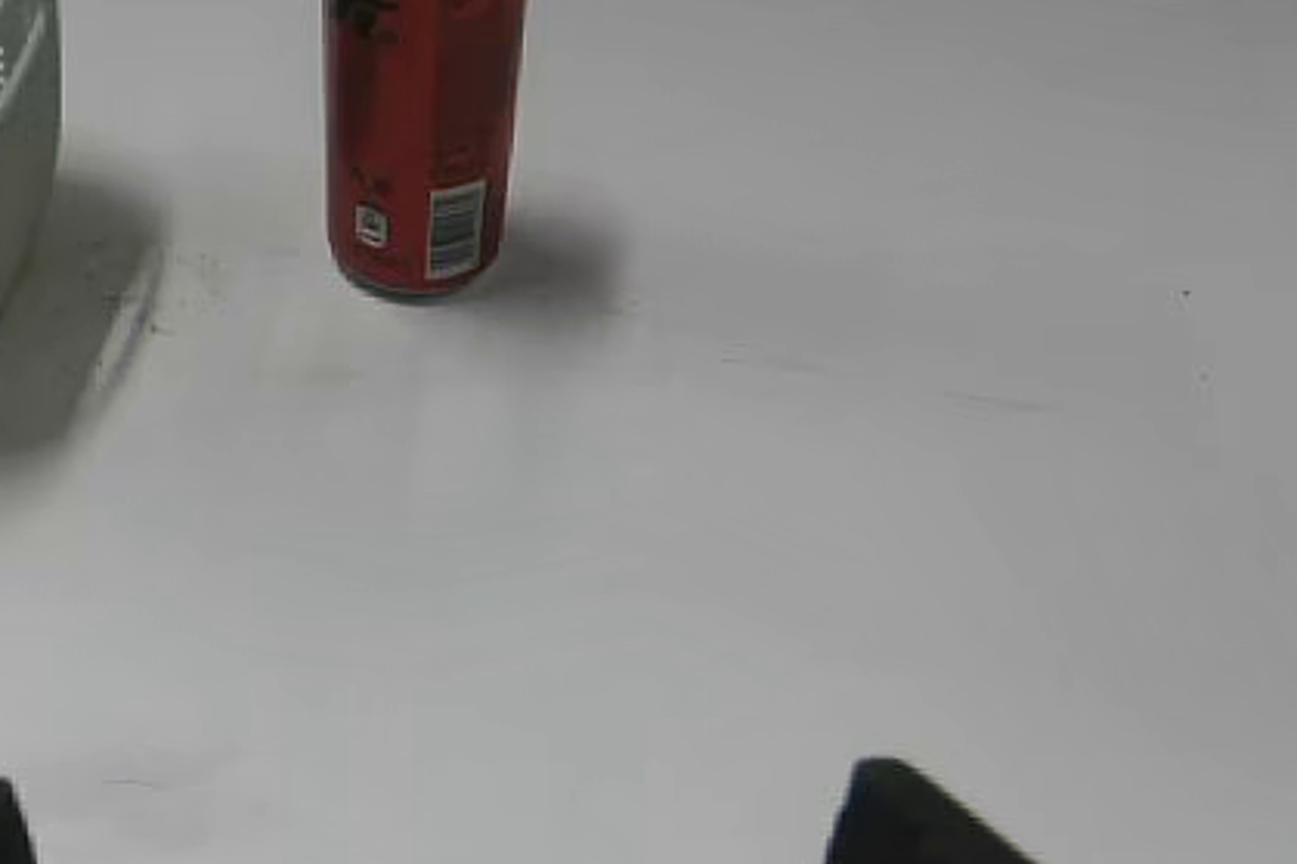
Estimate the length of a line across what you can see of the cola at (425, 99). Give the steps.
Real size ~ 5.2 cm
Endpoints: (326, 99), (515, 99)
Apparent size = 515 - 326 = 189 px
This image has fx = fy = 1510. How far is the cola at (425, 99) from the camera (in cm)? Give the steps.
Distance = focal length * real size / apparent size = 1510 * 5.2 / 189 = 41.5 cm
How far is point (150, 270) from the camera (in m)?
0.466
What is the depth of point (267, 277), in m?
0.468
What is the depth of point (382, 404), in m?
0.435
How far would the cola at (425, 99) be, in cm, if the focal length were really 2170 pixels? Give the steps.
Distance = focal length * real size / apparent size = 2170 * 5.2 / 189 = 59.7 cm
